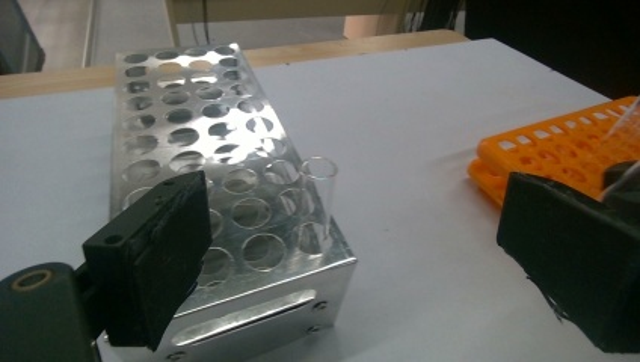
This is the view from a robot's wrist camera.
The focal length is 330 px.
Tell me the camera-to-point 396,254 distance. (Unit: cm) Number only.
24.1
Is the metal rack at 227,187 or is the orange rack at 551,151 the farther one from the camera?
orange rack
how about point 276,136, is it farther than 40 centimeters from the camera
No
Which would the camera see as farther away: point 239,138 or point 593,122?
point 593,122
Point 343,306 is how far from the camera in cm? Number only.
20.8
